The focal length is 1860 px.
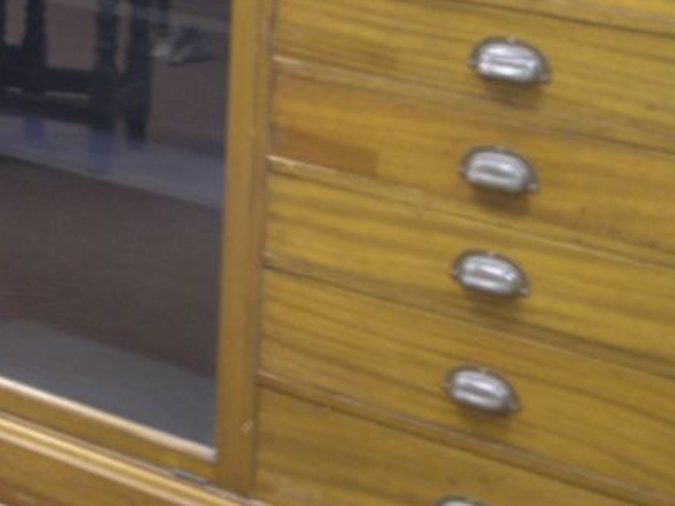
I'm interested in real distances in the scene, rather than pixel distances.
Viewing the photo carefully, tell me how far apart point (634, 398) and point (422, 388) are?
0.23 metres

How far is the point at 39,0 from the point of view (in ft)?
7.02

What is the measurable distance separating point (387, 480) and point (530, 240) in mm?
328

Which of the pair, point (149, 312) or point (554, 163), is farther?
point (149, 312)

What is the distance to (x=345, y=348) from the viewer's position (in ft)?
6.39

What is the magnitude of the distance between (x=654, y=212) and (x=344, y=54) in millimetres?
359

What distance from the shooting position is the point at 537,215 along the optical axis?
70.4 inches

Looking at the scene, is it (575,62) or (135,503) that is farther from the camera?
(135,503)

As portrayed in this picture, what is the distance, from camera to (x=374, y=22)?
1.84 metres

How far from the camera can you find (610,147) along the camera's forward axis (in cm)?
173

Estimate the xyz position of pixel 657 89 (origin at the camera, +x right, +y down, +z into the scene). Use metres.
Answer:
(0.29, -0.15, 1.69)

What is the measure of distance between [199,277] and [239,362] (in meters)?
0.11

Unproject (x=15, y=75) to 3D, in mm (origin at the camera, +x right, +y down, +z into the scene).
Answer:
(-386, -213, 2212)

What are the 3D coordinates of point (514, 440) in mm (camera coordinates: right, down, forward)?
(175, 187, 1861)

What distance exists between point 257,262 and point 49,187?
380 millimetres

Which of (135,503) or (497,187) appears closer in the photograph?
(497,187)

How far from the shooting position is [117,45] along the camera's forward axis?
82.6 inches

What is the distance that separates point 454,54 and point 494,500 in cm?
45

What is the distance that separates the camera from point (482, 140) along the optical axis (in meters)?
1.80

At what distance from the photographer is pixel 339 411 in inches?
77.6

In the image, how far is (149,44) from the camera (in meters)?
2.07
